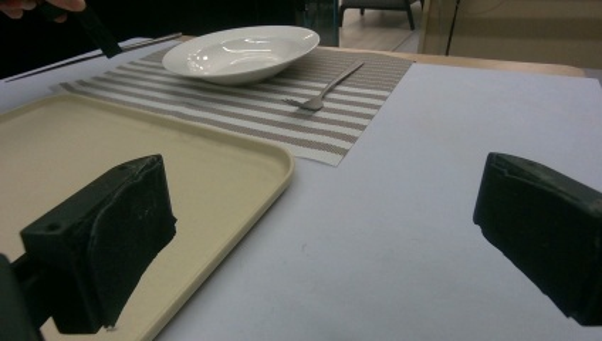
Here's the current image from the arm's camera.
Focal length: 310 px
Estimate depth: the point at (x=190, y=50). In mm, please. No need to be exact. -> 451mm.
Estimate depth: the point at (x=269, y=78). In mm, please. No need to be exact. -> 414mm.
Estimate depth: the point at (x=290, y=60). In mm, please. No need to be exact. -> 363mm.
Estimate depth: the point at (x=547, y=94). In mm, please. No need to be exact. -> 313mm.
Estimate depth: the point at (x=220, y=220). In mm, please. No need to be exact. -> 209mm.
